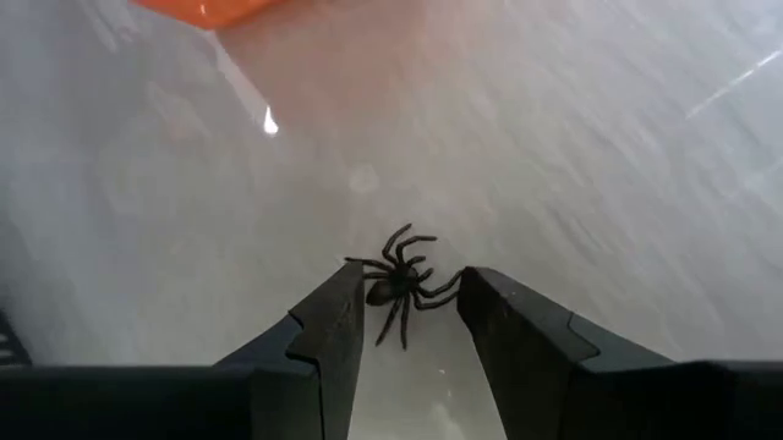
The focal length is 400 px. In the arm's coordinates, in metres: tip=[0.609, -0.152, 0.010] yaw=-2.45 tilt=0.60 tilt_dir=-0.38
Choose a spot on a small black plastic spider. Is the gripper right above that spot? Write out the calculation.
Small black plastic spider: at (403, 284)
Spot straight below the gripper: (426, 287)
Offset right in the picture ≈ -0.006 m
Offset up in the picture ≈ 0.001 m
Picture right, in the arm's axes = (cos(yaw), sin(yaw)) = (cos(-2.45), sin(-2.45)) = (-0.770, -0.638)
Picture up, in the arm's axes = (-sin(yaw), cos(yaw)) = (0.638, -0.770)
Move = offset right × picture right + offset up × picture up = -0.006 × (-0.770, -0.638) + 0.001 × (0.638, -0.770) = (0.005, 0.003) m
New position = tip + move = (0.609, -0.152) + (0.005, 0.003) = (0.614, -0.149) m
Distance to move = √(0.005² + 0.003²) = 0.006 m
Lined up (within 0.02 m)? 0.006 < 0.02, so yes
